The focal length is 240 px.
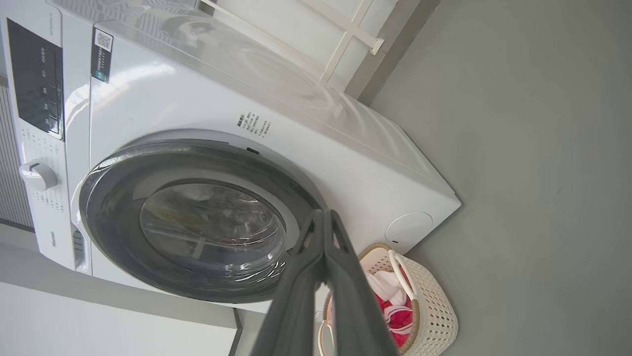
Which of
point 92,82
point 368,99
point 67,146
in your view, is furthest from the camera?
point 368,99

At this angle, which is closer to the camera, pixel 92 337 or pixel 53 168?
pixel 53 168

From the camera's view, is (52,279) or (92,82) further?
(52,279)

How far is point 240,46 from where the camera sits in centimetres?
49.5

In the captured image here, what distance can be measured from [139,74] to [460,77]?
2.269 feet

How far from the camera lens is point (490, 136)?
1.595 ft

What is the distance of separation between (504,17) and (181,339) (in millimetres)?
1946

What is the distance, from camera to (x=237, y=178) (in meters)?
0.359

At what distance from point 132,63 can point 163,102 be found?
2.24 inches

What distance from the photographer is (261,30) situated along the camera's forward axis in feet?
3.046

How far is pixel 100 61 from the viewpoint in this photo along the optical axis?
29.8 cm

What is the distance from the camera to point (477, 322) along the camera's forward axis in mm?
386

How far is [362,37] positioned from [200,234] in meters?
0.919

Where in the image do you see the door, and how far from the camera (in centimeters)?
(182,222), 48.7 centimeters

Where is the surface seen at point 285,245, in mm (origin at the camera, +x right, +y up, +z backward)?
(-66, -144, -513)

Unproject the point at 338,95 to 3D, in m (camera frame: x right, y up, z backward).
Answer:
(0.055, 0.202, -0.602)

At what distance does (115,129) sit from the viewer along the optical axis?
0.349 meters

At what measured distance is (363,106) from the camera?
2.165ft
